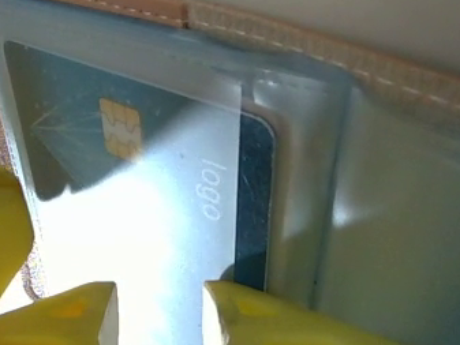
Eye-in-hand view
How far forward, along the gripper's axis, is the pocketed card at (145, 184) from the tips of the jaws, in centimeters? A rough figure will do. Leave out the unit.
1
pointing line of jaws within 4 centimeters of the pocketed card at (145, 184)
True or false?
True.
